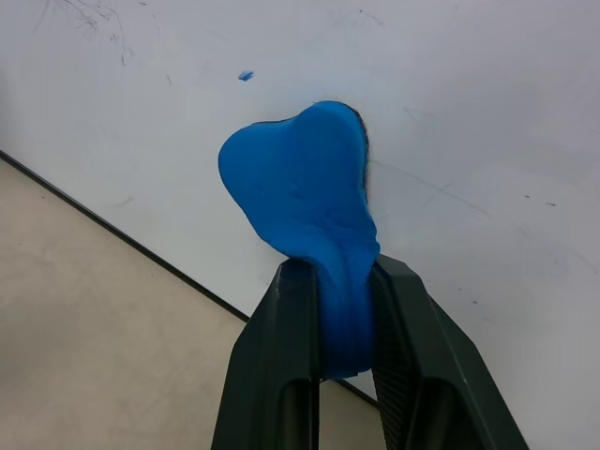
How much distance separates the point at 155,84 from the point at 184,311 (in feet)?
0.308

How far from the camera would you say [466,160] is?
3.66 inches

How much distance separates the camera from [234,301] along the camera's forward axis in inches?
6.39

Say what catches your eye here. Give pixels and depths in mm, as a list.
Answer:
- blue eraser (305, 197): 88 mm

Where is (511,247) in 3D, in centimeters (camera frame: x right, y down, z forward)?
(6.0, 0.6, 10.2)

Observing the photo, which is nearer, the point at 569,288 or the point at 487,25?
the point at 487,25

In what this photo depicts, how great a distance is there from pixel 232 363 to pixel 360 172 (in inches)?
1.98

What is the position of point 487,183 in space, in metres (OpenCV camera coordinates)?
(0.049, -0.011, 0.094)

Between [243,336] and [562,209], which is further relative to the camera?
[562,209]

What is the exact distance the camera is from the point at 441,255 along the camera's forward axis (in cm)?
11.1

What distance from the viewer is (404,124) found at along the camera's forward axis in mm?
93

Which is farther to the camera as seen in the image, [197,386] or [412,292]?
[197,386]

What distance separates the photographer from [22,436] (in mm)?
119

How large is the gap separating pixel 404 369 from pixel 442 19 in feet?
0.239

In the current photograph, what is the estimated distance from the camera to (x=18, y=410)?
12.1cm

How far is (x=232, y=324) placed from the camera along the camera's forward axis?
6.53 inches

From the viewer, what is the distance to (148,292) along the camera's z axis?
158mm

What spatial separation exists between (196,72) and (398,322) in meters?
0.087
